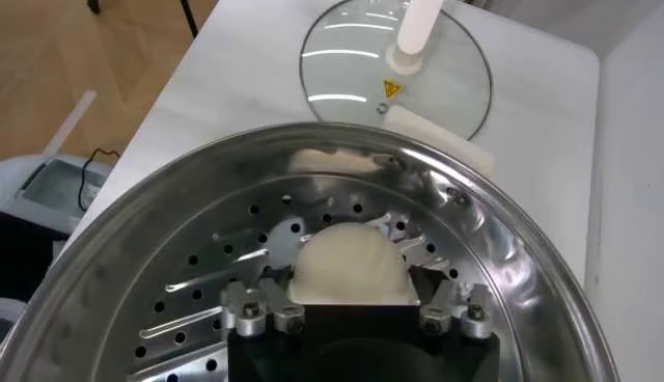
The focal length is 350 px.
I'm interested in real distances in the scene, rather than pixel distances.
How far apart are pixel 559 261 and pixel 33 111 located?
162.4 centimetres

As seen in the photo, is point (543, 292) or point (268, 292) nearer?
point (268, 292)

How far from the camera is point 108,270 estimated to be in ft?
0.632

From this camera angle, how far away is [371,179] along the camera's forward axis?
0.815 feet

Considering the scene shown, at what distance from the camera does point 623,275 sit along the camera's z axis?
39.6 centimetres

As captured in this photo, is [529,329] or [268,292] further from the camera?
[529,329]

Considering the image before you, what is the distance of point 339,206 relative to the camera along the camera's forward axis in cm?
25.7

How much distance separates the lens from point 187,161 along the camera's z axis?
183 mm

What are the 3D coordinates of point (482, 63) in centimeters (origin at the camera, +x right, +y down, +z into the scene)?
(22.7, -20.2, 52.8)

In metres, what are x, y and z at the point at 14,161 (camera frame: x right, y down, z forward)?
(-0.869, -0.091, 0.922)

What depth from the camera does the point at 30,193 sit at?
91.1 centimetres

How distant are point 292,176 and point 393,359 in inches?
6.06

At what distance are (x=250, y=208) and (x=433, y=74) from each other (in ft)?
1.249

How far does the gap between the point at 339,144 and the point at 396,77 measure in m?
0.322

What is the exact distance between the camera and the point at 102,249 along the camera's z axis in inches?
6.93

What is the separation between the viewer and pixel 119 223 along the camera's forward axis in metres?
0.175

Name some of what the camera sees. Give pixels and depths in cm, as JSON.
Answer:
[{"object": "baozi", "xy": [348, 265], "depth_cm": 23.4}, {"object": "perforated floor", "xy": [209, 280], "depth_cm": 23.3}]

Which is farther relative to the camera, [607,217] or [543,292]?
[607,217]
